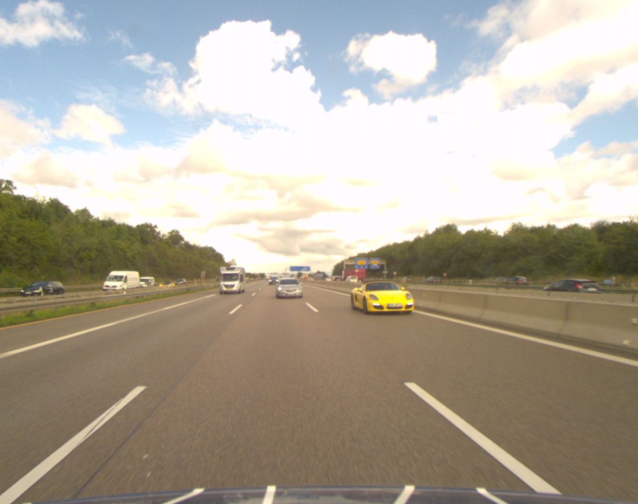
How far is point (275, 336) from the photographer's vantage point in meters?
11.0

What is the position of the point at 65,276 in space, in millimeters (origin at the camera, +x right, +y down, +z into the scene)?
(-31298, 2952, 46624)

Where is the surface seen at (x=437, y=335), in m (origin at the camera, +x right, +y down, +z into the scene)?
(2.94, 2.19, 10.88)

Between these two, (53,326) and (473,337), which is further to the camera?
(53,326)

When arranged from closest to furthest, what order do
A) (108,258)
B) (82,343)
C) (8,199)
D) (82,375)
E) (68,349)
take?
(82,375) → (68,349) → (82,343) → (8,199) → (108,258)

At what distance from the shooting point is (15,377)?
6507mm

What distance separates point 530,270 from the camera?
81.7 m

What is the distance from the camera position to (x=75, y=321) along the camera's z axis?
51.6 ft

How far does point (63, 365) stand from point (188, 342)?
328cm

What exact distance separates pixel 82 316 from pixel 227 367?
14.5 metres

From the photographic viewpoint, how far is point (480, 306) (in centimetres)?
1365

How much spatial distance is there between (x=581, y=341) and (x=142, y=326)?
503 inches

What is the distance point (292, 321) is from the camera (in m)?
14.5

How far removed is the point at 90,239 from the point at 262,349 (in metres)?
56.6

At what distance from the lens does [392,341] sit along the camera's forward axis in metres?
10.0

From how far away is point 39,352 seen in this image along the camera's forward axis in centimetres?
899

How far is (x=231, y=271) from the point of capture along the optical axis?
40.3m

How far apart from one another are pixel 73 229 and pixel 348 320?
54.5m

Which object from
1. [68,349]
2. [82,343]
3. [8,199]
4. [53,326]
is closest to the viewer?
[68,349]

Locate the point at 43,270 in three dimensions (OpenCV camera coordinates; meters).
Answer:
(-31.05, 2.11, 42.25)

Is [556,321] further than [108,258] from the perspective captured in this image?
No

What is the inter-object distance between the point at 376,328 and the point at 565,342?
4620 mm

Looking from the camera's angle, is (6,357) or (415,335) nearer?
(6,357)
